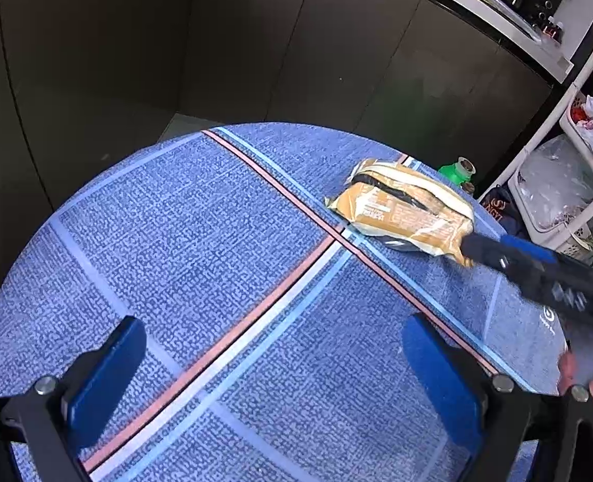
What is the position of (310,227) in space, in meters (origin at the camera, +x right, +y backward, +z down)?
(0.011, -0.250, -0.011)

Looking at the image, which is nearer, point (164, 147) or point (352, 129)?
point (164, 147)

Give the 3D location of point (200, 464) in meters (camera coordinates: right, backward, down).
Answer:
(-0.050, -0.137, 0.123)

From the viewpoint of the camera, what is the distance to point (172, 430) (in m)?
0.143

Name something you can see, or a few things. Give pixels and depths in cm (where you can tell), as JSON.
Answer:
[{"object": "round worktop", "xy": [192, 244], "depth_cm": 20.8}, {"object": "white shelf rack", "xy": [585, 140]}, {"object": "yellow snack bag", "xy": [404, 209], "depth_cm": 24.6}, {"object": "dark cabinet wall", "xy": [119, 54], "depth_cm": 45.9}]

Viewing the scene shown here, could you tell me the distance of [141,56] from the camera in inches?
21.94

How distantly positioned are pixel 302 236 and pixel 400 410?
0.486ft

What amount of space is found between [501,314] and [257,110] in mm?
958

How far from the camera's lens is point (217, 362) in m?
0.173

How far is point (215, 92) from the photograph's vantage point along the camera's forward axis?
0.941m

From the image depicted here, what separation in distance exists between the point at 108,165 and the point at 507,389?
74.2cm

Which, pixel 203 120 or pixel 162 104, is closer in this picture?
pixel 162 104

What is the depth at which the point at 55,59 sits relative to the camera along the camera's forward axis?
0.945 feet

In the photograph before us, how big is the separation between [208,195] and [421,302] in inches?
7.49

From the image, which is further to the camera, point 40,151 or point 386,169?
point 40,151

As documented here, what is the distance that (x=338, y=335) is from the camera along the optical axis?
0.681 ft

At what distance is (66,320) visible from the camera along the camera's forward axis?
0.495 feet

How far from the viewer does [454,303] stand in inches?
10.09
